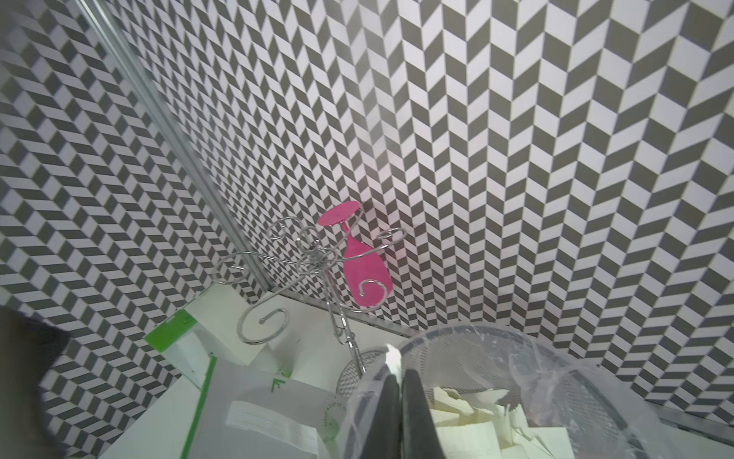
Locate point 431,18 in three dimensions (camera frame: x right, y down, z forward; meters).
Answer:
(0.048, -0.221, 0.274)

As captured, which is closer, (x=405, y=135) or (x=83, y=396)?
(x=405, y=135)

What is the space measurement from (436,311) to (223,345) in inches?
15.68

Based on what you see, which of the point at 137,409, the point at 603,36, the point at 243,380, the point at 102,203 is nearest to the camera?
the point at 603,36

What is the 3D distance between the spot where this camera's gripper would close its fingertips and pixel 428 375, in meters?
0.228

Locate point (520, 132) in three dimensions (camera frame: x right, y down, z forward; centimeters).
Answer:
(15.0, -11.3, 28.7)

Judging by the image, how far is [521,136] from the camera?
289mm

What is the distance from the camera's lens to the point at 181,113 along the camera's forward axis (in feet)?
1.876

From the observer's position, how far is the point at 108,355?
0.569 meters

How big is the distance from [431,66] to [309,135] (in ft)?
0.772

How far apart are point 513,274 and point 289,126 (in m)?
0.434

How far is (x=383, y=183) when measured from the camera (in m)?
0.420

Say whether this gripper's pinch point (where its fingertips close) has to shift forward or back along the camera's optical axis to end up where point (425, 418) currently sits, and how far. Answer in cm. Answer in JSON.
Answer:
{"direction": "back", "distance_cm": 2.6}

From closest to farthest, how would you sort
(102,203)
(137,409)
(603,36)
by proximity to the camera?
(603,36) < (102,203) < (137,409)

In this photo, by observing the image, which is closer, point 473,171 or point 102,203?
point 473,171

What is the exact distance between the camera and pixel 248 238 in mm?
749

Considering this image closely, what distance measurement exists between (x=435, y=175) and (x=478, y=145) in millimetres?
70

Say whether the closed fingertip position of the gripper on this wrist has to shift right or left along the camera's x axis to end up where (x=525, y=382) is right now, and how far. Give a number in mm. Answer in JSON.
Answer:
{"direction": "right", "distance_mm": 133}

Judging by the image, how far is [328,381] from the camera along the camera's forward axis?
55.7cm

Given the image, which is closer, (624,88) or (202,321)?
(624,88)

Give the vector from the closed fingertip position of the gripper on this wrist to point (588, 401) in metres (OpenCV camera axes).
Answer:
(0.168, 0.075, 0.118)

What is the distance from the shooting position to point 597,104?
0.799ft

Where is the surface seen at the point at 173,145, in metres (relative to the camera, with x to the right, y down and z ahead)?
(-0.512, -0.211, 0.613)

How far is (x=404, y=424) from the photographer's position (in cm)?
6.9

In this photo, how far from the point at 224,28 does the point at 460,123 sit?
0.400 metres

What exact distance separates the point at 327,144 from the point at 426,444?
435mm

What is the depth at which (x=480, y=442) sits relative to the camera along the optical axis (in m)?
0.276
